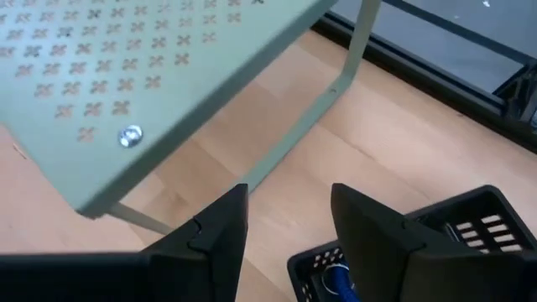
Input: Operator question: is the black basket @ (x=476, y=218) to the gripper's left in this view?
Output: No
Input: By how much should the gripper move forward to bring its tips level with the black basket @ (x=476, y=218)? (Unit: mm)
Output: I'd say 76 millimeters.
